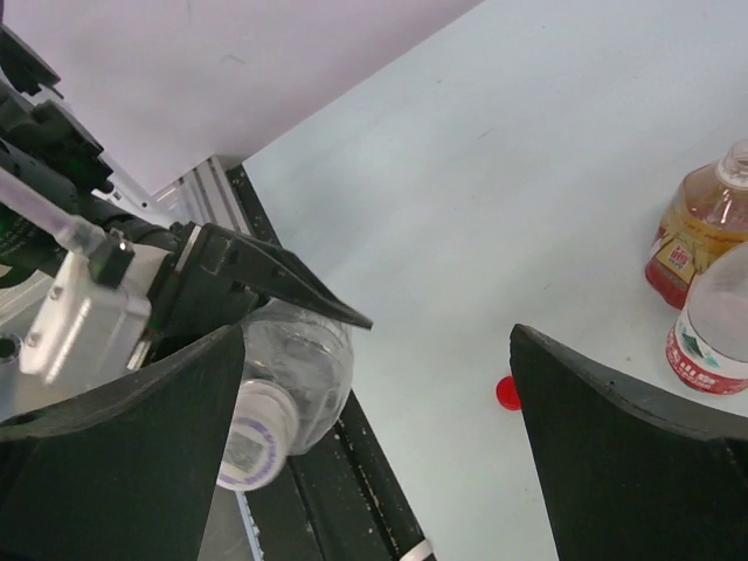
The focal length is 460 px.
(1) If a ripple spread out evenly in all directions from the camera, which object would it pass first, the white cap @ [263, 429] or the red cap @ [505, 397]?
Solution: the white cap
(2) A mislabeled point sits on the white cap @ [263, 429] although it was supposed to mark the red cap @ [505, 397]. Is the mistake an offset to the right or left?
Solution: left
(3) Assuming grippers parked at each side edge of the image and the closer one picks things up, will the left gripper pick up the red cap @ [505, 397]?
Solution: no
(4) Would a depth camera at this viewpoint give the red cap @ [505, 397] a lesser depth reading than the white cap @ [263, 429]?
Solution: no
